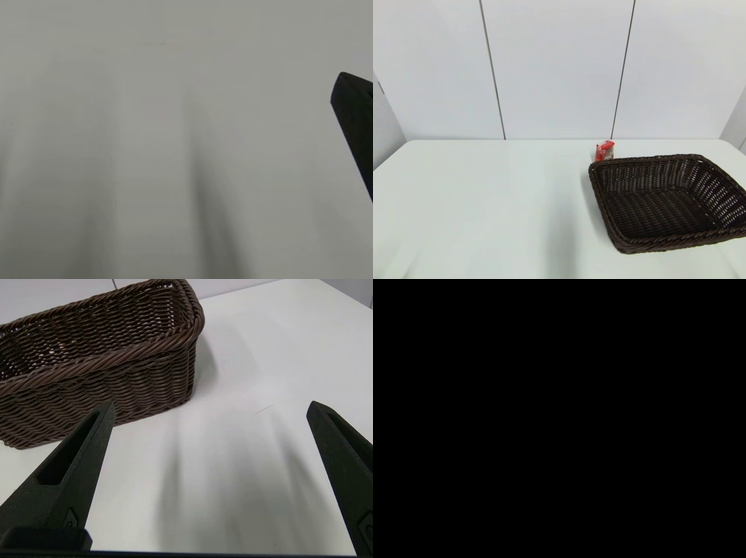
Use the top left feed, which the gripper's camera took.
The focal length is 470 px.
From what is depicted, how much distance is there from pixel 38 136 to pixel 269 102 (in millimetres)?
138

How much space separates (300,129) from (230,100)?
4.3 centimetres

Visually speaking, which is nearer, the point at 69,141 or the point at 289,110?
the point at 69,141

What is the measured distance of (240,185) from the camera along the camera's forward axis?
0.791ft

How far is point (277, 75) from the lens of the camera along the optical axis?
0.311m

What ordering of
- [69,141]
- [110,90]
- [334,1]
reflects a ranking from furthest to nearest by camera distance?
[334,1], [110,90], [69,141]

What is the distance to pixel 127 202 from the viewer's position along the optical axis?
0.738 feet

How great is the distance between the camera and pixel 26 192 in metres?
0.221

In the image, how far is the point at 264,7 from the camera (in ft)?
1.238

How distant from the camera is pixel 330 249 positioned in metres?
0.221

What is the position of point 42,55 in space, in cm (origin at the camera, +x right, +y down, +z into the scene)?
(-9.6, -5.6, 30.2)

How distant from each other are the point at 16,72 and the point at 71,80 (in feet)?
0.117

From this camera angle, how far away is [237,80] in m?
0.304

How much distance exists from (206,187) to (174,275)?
0.051m

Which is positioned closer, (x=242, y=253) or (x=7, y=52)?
(x=242, y=253)

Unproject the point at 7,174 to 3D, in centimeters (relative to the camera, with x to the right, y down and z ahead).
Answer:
(-9.0, 1.8, 22.7)

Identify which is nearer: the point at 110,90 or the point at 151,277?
the point at 151,277

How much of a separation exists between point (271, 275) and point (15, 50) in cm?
21.1

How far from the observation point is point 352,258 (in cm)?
21.9

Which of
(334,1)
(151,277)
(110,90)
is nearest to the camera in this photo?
(151,277)

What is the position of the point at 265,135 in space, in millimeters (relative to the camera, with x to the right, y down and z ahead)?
(43, -3, 270)

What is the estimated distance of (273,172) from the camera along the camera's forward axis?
0.820 feet
